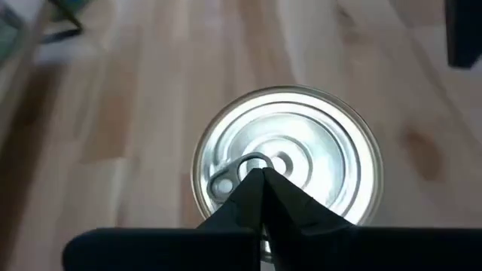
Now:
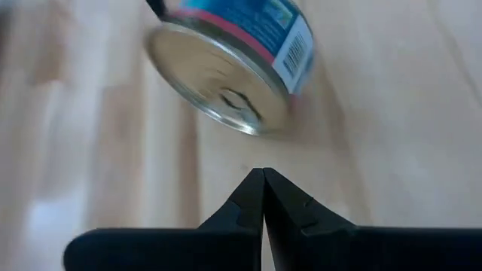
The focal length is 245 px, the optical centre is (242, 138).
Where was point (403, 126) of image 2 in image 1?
out of view
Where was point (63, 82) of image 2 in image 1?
[129, 158]
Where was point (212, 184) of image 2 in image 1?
out of view
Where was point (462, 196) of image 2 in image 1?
out of view
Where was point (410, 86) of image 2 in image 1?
out of view
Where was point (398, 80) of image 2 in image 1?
out of view
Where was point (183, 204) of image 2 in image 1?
out of view
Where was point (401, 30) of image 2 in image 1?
out of view
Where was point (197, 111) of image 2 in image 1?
hidden
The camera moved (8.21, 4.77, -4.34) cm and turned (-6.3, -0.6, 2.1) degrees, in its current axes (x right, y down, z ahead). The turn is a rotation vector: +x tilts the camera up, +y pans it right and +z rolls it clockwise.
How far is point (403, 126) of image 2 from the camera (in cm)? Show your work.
Match in image 1: out of view, so can't triangulate
Depth by eye ≈ 15.0 cm
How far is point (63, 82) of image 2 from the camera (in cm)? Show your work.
Match in image 1: (129, 158)
Lens distortion: small
Without the rotation = (129, 158) rotated by (6.3, 0.6, -2.1) degrees = (133, 135)
Disparity in x = 133 - 63 = 70 px
Pixels from centre = 133 - 242 = -109 px
Depth = (focal length * move right - pixels from centre * move ahead) / disparity = (245 * 8.21 - (-109) * (-4.34)) / 70 = (2011.45 - 473.06) / 70 = 1538.39 / 70 = 22.0 cm
